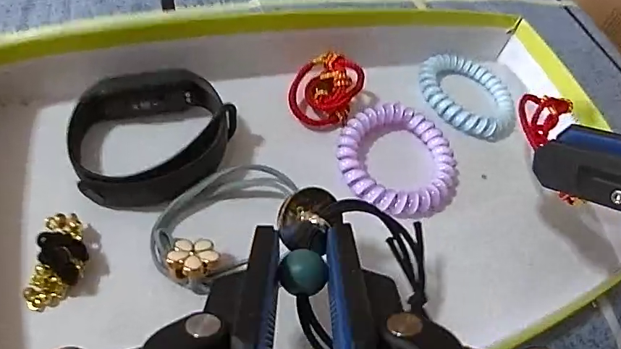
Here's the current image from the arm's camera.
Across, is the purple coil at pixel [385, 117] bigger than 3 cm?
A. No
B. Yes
B

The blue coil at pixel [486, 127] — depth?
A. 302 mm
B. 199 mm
B

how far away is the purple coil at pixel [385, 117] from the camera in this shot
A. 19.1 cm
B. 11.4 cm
A

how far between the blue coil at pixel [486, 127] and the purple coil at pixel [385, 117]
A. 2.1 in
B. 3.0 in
A

